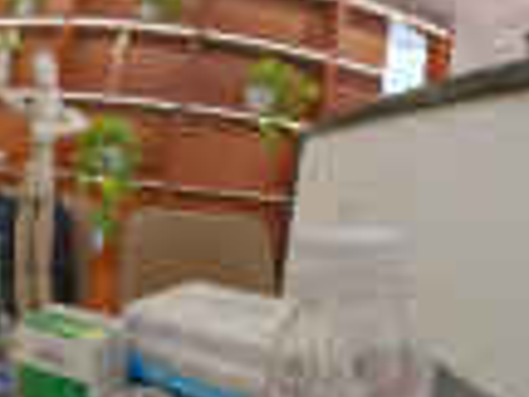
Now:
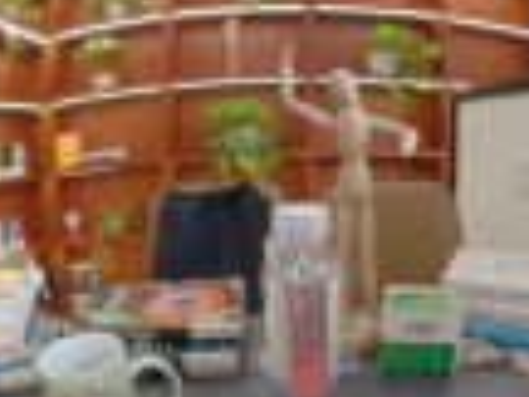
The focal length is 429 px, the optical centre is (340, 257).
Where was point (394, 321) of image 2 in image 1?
[27, 341]
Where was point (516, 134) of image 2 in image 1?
[343, 173]
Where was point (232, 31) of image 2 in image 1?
[120, 46]
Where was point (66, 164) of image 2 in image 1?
out of view
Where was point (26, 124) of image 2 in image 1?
out of view
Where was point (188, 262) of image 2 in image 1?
out of view
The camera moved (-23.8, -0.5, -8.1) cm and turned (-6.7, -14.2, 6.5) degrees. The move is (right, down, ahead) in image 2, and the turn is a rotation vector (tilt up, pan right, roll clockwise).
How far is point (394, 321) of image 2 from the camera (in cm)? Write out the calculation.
In image 1: (27, 341)
Lens distortion: too large to triangulate
Depth ≈ 43.4 cm
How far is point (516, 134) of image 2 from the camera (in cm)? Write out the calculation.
In image 1: (343, 173)
Lens distortion: too large to triangulate
Depth ≈ 100.6 cm
